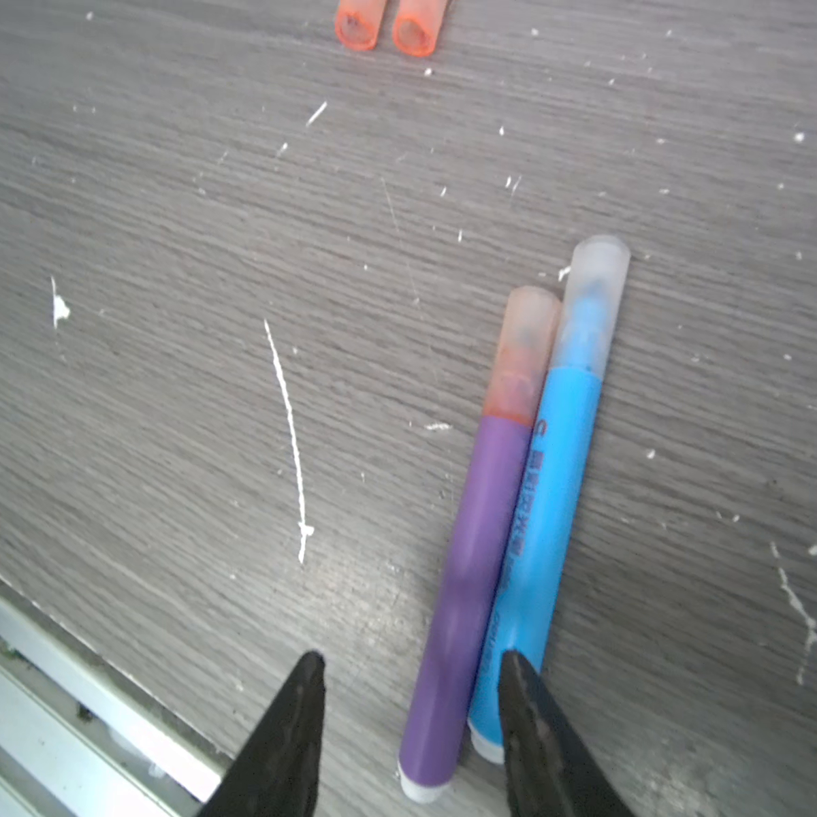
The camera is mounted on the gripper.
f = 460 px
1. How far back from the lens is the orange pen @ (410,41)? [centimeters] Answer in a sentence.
Measured from the camera, the orange pen @ (410,41) is 16 centimeters away.
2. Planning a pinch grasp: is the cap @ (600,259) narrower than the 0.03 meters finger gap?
yep
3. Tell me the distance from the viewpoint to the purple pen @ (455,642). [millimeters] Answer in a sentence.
The depth of the purple pen @ (455,642) is 119 millimeters.
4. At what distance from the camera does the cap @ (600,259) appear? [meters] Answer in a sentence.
The cap @ (600,259) lies at roughly 0.12 meters from the camera.
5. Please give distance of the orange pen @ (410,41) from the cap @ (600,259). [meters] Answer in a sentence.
Measured in 3D, the distance from the orange pen @ (410,41) to the cap @ (600,259) is 0.10 meters.
